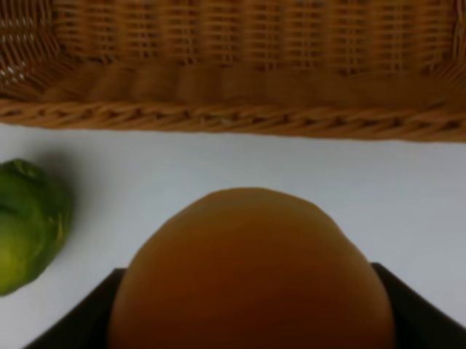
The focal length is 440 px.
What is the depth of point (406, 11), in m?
0.26
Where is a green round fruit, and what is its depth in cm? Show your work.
Pixel: (28, 222)
Edge pixels: (36, 166), (36, 277)
Size in pixels = 277 - 166 = 111 px
Physical size ≈ 6.3 cm
Depth = focal length × physical size / size in pixels = 440 × 6.3 / 111 = 25.0 cm
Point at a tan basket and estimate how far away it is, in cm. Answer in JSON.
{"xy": [233, 81], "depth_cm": 24.7}
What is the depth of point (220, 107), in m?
0.21
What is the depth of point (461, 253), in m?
0.29
